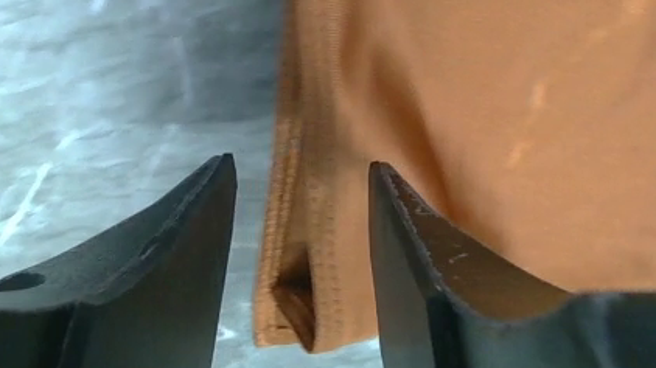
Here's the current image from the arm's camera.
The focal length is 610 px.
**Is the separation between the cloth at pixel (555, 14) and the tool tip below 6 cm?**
No.

